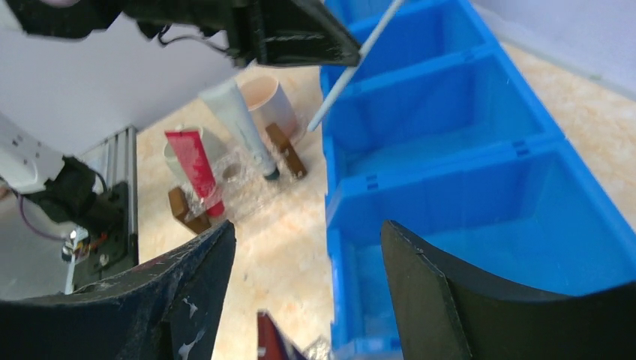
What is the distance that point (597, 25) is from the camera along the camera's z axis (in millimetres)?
429

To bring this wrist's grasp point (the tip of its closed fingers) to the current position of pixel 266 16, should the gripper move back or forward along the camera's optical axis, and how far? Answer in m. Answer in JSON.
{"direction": "forward", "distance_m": 0.105}

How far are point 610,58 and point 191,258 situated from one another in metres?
0.583

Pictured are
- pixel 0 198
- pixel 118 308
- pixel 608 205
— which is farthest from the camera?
pixel 0 198

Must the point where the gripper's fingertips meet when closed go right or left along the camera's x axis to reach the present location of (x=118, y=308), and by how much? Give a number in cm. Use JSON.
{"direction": "left", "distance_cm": 3.3}

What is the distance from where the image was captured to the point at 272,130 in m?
0.474

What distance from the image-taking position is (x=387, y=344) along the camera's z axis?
0.229m

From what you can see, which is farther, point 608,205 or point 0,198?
point 0,198

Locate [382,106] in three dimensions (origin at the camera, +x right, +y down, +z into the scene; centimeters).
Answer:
(8.4, -9.8, 42.4)

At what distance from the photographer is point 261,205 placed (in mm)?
502

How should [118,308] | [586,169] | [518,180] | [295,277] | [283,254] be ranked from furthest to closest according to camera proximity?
[283,254], [295,277], [518,180], [586,169], [118,308]

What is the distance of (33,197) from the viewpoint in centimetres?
47.3

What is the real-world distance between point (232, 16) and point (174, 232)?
39.7 centimetres

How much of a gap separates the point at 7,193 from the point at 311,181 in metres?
0.808

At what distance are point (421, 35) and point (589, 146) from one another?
0.276 meters

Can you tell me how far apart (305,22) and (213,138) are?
32.1 cm

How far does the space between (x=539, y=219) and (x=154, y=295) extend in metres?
0.381

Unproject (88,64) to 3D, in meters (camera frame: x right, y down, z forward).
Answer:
(-0.498, -0.254, 0.693)

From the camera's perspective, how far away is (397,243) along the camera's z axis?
4.82 inches

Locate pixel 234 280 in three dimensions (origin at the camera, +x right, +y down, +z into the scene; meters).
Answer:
(-0.114, 0.133, 0.439)

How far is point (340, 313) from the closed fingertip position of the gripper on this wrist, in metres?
0.191

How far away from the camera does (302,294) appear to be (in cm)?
39.4

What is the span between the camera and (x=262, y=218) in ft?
1.594

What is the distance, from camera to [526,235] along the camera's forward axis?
1.131 ft

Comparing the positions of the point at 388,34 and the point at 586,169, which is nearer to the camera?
the point at 586,169

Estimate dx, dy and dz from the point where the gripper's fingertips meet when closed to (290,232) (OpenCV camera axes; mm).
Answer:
(-35, 49, 305)
